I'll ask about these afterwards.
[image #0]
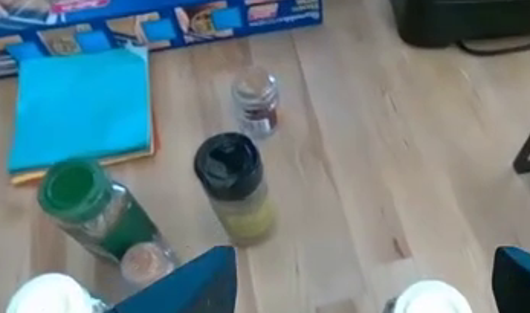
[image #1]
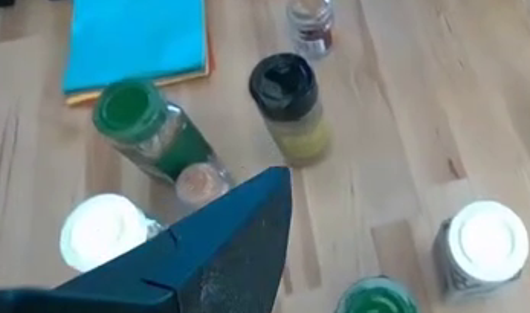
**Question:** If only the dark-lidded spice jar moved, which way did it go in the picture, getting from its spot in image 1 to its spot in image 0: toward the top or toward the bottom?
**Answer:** Toward the bottom.

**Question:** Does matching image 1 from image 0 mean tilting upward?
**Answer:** No.

